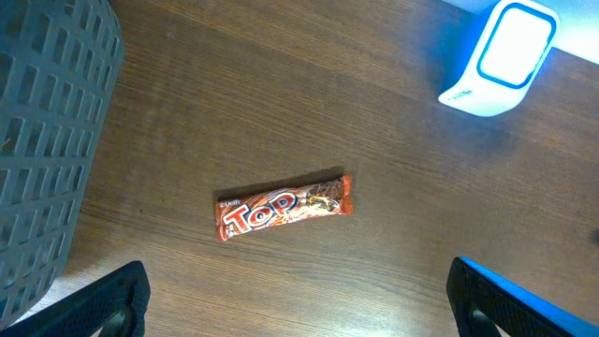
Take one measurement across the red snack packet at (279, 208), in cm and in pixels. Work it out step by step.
True size ≈ 17.4 cm
Endpoints: (216, 222), (349, 194)
Size in pixels = √((349 - 216)² + (222 - 194)²) = 136 px
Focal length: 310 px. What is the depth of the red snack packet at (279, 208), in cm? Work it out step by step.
Distance = focal length × true size / size in pixels = 310 × 17.4 / 136 = 39.7 cm
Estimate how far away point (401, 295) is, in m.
0.42
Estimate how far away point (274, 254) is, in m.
0.40
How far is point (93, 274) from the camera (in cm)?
36.3
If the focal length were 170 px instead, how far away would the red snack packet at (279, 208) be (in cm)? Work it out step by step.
Distance = focal length × true size / size in pixels = 170 × 17.4 / 136 = 21.7 cm
